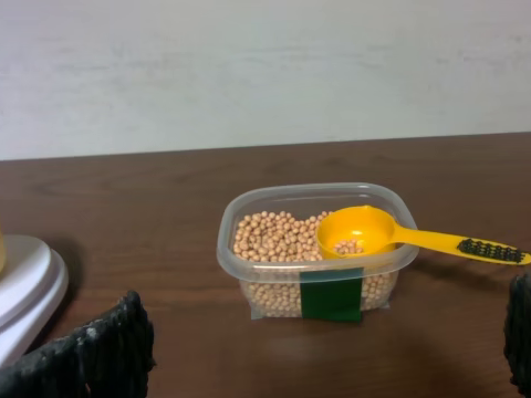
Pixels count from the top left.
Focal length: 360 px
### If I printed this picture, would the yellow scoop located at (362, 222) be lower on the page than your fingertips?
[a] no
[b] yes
a

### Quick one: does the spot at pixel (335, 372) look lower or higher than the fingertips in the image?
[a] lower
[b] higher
a

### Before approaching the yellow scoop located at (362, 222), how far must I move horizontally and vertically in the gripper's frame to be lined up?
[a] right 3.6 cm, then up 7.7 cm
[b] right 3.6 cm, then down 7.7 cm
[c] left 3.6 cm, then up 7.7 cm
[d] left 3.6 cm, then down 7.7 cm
b

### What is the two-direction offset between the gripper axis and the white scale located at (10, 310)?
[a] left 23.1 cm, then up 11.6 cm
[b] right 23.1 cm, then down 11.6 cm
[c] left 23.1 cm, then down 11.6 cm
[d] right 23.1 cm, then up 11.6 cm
c

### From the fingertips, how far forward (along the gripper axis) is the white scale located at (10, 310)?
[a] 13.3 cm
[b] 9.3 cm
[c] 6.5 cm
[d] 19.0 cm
a

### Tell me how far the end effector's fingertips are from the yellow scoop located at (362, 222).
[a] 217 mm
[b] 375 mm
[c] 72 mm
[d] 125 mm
a

